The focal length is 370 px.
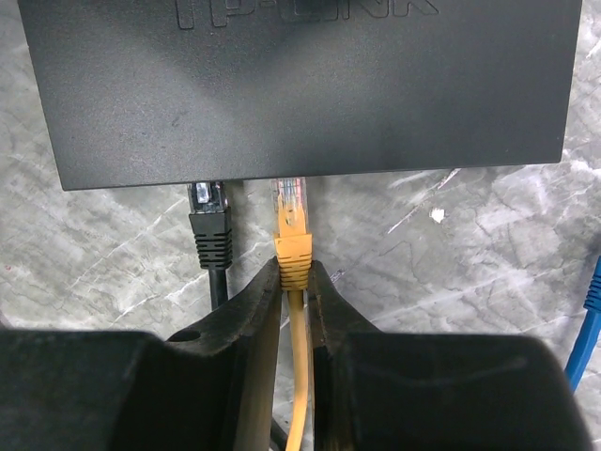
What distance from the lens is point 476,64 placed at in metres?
0.107

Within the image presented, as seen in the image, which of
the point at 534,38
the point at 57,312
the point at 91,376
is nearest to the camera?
the point at 91,376

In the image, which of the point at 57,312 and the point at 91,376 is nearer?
the point at 91,376

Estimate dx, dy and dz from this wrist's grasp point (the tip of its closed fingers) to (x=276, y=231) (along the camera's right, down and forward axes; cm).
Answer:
(-0.6, -1.5, -1.1)

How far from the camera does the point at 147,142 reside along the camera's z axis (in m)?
0.112

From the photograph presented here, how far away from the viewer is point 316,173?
11.6 centimetres

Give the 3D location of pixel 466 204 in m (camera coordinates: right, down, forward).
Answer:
(0.062, -0.008, 0.145)

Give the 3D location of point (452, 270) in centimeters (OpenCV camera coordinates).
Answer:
(6.0, 1.9, 15.2)

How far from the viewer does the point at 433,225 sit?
147 mm

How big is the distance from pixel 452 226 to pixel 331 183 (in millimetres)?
51

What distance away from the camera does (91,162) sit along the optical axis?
11.4 centimetres

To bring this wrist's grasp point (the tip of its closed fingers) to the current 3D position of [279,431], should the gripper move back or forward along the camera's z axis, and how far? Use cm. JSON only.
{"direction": "forward", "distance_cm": 2.4}

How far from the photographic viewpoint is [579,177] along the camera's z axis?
0.142m

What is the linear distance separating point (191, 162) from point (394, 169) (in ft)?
0.208

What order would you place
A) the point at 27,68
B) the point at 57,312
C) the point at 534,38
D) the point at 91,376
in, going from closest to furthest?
the point at 91,376 < the point at 534,38 < the point at 27,68 < the point at 57,312

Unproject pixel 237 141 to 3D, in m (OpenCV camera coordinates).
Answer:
(-0.022, -0.025, 0.113)

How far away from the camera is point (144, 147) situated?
11.3 centimetres

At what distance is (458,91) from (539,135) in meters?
0.029

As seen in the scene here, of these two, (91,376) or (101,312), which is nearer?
(91,376)

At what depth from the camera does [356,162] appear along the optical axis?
0.377 ft

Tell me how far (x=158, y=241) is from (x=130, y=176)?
0.040m

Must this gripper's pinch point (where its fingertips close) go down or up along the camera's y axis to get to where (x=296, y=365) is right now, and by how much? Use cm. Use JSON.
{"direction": "down", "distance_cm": 4.1}

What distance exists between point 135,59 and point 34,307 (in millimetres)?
119

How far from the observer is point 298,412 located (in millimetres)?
160

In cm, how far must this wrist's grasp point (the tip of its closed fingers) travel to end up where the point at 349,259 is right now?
2.3

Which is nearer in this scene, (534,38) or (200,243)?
(534,38)

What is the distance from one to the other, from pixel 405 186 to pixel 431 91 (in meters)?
0.042
